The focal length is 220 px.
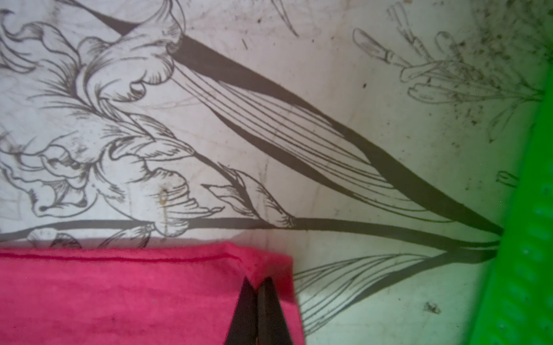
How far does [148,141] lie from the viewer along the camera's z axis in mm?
85

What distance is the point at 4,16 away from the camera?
0.239 ft

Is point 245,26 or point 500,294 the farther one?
point 500,294

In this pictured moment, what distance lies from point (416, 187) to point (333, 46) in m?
0.07

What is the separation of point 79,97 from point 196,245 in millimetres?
74

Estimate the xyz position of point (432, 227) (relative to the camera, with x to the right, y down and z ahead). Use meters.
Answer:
(0.070, 0.023, 0.104)

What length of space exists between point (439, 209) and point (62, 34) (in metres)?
0.17

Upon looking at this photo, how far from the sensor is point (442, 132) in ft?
0.32

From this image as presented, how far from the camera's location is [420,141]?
0.321ft

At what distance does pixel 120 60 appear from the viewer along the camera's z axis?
0.261 feet

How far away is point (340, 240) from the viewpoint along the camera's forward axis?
0.10m

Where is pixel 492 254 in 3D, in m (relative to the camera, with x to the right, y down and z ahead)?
(0.100, 0.036, 0.109)

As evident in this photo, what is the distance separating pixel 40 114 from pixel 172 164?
0.06 m

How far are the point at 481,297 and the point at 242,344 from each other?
0.12 meters

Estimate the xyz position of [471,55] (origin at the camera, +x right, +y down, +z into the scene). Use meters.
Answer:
(0.080, -0.045, 0.095)

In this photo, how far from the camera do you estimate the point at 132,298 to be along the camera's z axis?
0.299 ft

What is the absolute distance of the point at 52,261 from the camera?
8.4 cm

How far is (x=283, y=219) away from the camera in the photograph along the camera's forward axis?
96 millimetres

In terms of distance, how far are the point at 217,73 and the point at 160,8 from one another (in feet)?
0.10

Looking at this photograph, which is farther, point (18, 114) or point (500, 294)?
point (500, 294)
